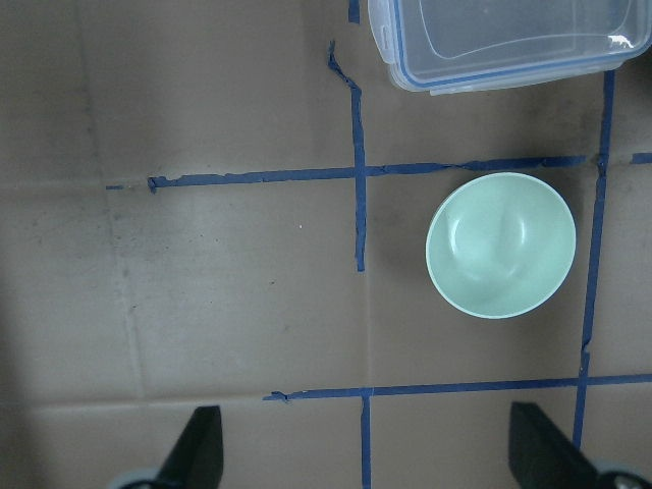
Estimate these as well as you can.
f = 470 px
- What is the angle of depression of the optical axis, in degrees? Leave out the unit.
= 77
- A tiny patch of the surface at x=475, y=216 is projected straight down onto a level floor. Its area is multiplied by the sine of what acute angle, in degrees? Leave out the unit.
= 85
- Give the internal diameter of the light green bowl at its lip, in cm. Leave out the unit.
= 12.5
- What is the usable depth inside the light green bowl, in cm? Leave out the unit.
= 4.9
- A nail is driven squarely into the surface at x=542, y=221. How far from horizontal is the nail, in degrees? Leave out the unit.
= 26
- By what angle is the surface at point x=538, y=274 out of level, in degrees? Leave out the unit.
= 67
